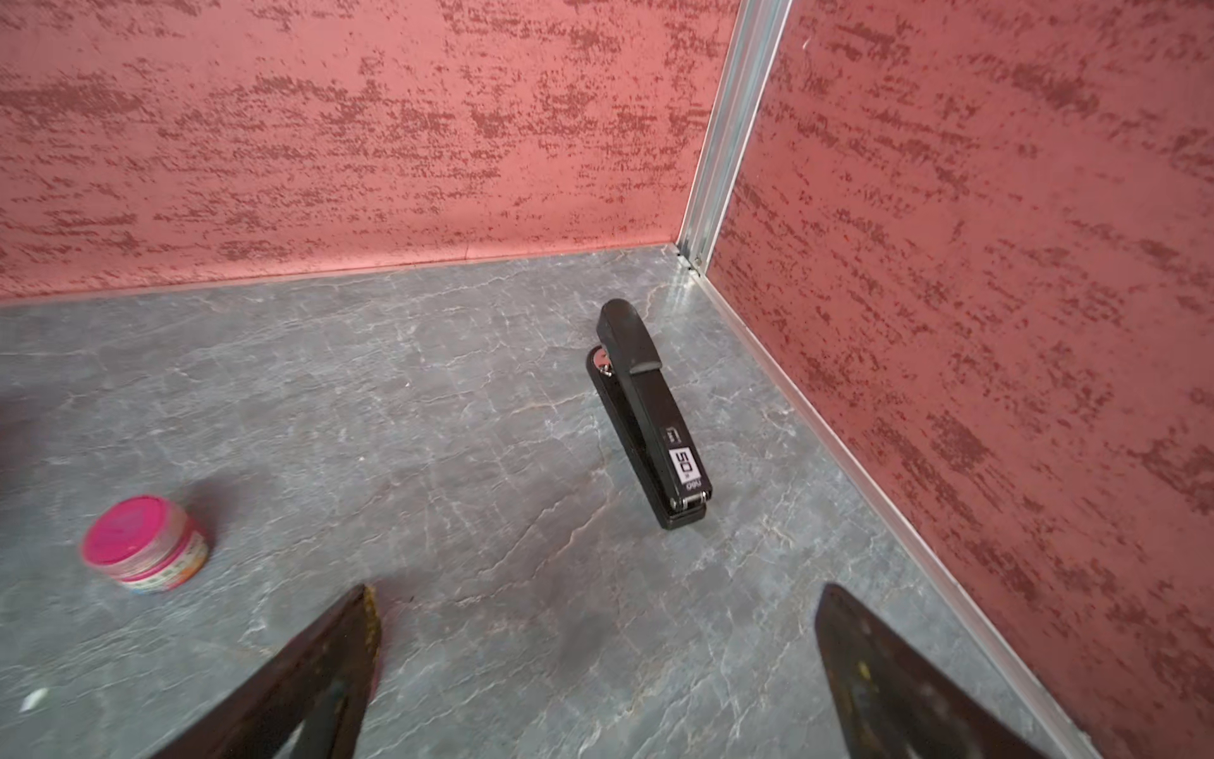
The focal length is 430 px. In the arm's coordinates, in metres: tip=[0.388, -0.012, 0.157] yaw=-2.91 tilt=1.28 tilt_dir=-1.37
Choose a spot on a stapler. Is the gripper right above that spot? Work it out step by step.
Stapler: pixel (650, 421)
Going straight down, the gripper lands at: (571, 737)
Gap right in the picture ≈ 0.040 m
Gap up in the picture ≈ 0.140 m
Picture right, in the arm's axes = (cos(yaw), sin(yaw)) = (cos(-2.91), sin(-2.91)) = (-0.973, -0.230)
Picture up, in the arm's axes = (-sin(yaw), cos(yaw)) = (0.230, -0.973)
Move = gap right × picture right + gap up × picture up = 0.040 × (-0.973, -0.230) + 0.140 × (0.230, -0.973) = (-0.007, -0.145) m
New position = tip + move = (0.388, -0.012) + (-0.007, -0.145) = (0.381, -0.157) m
Length of the move = √((-0.007)² + (-0.145)²) = 0.145 m
Lined up (within 0.02 m)? 0.145 ≥ 0.02, so no
